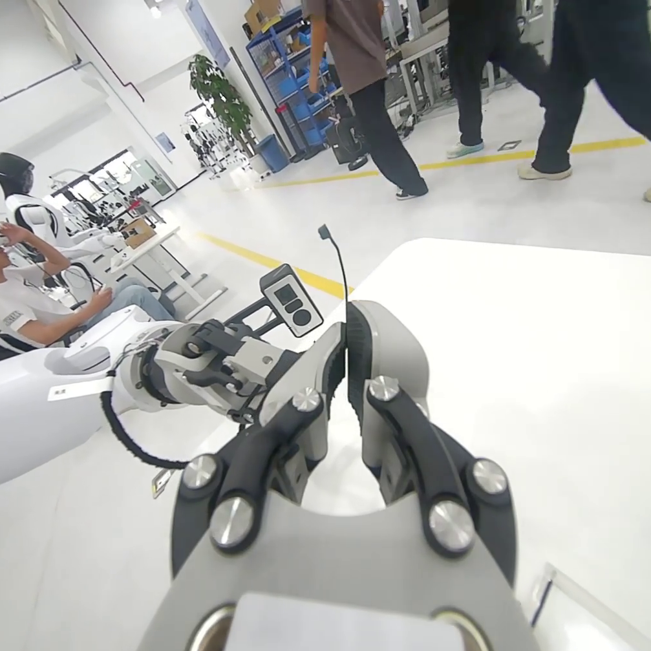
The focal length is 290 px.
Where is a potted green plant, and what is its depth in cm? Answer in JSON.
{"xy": [208, 79], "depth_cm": 433.0}
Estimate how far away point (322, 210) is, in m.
2.984
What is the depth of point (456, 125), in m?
2.888
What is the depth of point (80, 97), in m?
4.701
